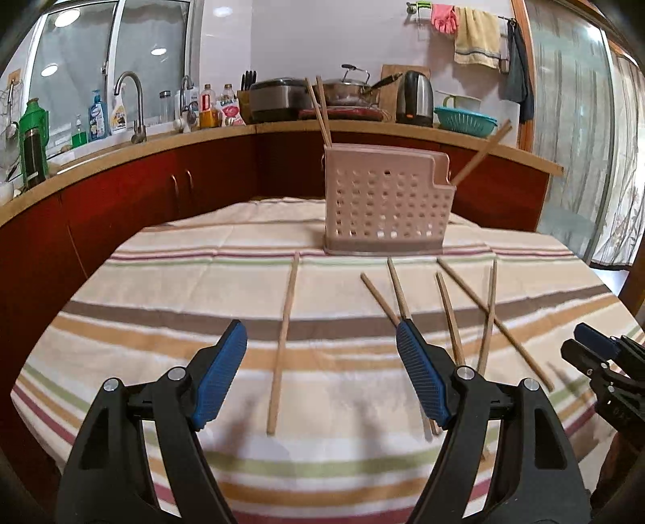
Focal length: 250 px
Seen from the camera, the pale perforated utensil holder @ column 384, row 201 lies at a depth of 12.0 in.
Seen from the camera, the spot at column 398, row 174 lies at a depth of 11.3 in.
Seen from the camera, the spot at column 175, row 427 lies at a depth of 1.9 in.
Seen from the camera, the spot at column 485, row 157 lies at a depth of 22.6 in.
